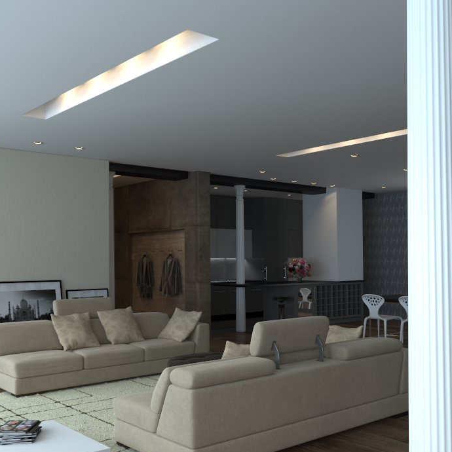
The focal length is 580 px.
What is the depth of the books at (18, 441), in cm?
403.7
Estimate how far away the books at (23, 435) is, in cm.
403.9
